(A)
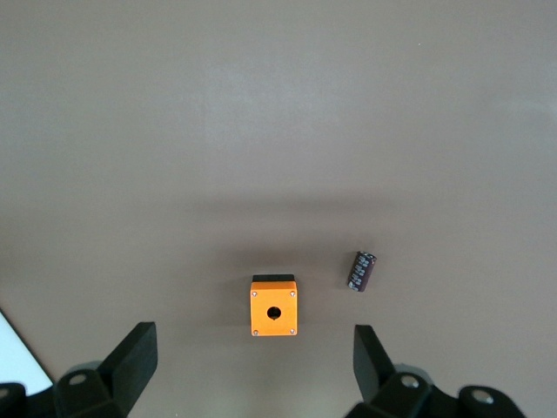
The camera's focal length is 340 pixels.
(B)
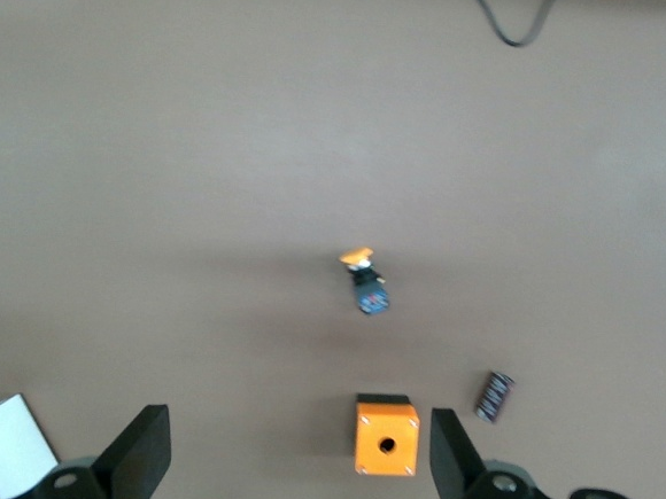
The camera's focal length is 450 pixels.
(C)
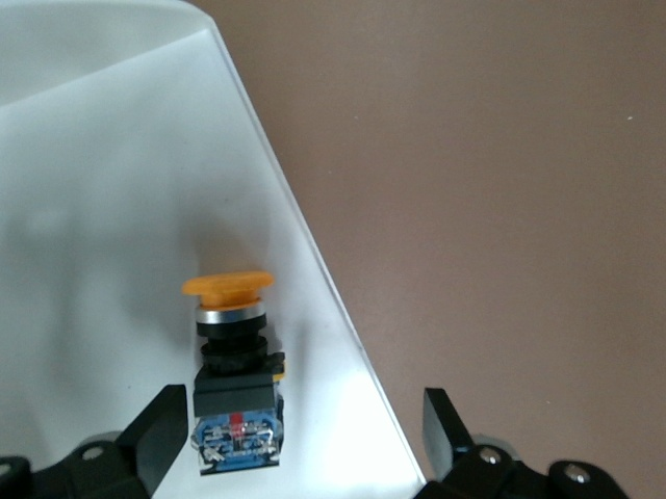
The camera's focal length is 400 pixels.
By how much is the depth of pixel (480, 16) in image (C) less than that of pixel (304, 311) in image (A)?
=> 158 millimeters
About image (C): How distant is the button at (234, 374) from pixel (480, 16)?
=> 449 millimeters
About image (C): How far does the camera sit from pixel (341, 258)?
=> 412 millimeters
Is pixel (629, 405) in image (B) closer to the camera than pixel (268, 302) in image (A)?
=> no
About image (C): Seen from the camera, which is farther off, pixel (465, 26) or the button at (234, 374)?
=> pixel (465, 26)
